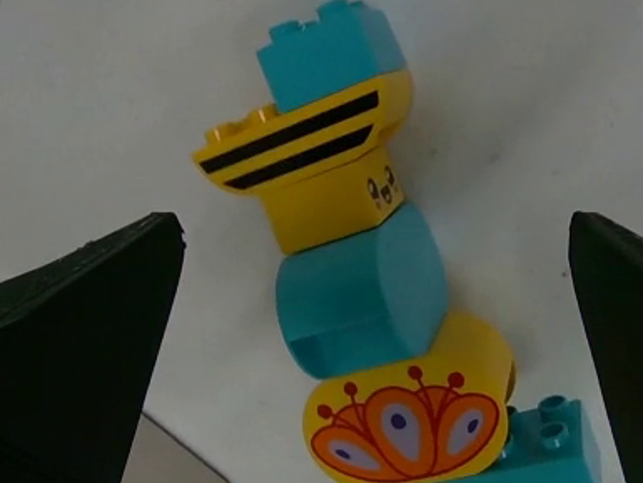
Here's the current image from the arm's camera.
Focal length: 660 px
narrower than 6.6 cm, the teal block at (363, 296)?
Yes.

